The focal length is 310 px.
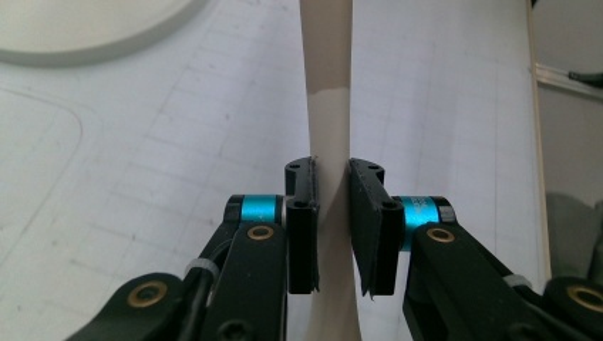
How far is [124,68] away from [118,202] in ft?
0.321

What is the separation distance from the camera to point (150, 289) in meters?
0.053

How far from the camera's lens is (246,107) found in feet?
0.664

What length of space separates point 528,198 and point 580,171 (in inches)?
40.61

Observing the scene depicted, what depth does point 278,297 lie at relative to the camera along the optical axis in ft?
0.163

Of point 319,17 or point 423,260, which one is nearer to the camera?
point 423,260

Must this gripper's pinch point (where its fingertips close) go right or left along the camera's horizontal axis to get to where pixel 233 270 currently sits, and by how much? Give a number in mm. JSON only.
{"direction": "left", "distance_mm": 22}

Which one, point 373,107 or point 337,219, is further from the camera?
point 373,107

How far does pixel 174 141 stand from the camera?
0.621ft

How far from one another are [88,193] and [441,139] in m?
0.215

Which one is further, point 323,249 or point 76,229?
point 76,229

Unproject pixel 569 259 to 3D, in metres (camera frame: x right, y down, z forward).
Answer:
(0.239, 0.079, 0.273)

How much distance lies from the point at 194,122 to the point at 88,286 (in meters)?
0.105

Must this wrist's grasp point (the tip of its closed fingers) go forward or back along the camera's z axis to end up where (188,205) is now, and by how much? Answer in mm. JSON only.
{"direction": "forward", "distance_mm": 59}

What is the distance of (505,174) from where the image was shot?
0.628ft

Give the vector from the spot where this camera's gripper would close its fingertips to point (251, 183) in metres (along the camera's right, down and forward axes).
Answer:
(-0.039, 0.000, 0.066)

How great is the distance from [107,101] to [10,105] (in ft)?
0.192

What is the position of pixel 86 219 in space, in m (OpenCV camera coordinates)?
(-0.117, 0.027, 0.167)

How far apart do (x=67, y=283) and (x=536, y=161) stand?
0.914 ft

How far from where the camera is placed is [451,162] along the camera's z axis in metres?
0.193

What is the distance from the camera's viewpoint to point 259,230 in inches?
2.73

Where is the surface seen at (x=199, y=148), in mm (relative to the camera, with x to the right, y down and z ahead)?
(-62, -13, 188)

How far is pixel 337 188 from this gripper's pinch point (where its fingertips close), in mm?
25

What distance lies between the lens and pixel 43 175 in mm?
176

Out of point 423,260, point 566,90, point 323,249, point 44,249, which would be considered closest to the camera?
point 423,260

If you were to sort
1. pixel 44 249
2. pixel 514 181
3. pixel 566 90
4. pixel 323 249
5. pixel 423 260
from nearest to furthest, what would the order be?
pixel 423 260 < pixel 323 249 < pixel 44 249 < pixel 514 181 < pixel 566 90

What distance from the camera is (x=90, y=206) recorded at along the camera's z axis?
0.170m
